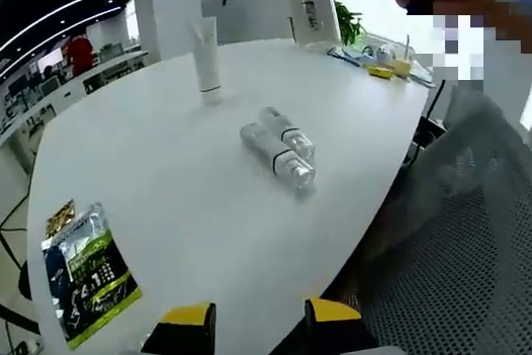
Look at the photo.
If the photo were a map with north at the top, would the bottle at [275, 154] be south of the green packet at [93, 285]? no
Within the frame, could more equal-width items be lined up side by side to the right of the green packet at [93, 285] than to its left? yes
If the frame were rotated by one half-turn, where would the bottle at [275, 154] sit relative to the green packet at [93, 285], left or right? left
